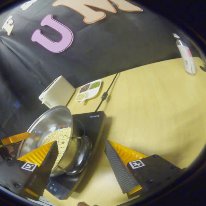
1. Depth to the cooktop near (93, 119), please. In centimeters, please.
26.2 centimetres
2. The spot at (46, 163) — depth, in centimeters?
6.5 centimetres
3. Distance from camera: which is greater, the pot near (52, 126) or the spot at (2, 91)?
The spot at (2, 91)
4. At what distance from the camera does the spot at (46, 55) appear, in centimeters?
48.1 centimetres
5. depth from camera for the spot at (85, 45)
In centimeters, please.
39.9 centimetres
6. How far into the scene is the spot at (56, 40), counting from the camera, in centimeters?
37.8 centimetres
